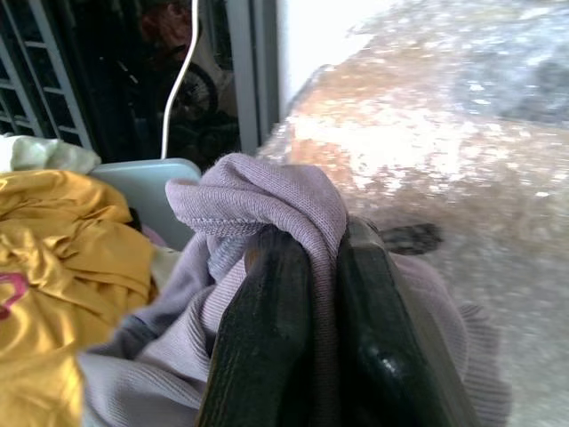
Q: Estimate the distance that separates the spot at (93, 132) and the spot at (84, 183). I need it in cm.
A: 81.8 centimeters
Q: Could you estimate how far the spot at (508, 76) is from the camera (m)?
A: 0.168 meters
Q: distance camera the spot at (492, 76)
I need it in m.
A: 0.172 meters
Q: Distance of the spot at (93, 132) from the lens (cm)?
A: 114.4 centimeters
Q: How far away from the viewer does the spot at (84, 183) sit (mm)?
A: 441 millimeters
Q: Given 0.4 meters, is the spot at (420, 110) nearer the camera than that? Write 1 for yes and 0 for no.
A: 1
